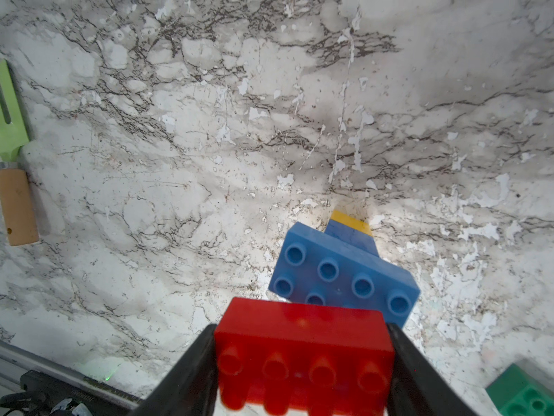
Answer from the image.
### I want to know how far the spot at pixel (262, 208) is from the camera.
About 21.6 cm.

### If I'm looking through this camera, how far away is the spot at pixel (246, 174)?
About 21.6 cm.

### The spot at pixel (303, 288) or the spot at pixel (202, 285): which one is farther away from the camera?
The spot at pixel (202, 285).

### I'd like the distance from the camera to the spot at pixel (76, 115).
About 26.4 cm.

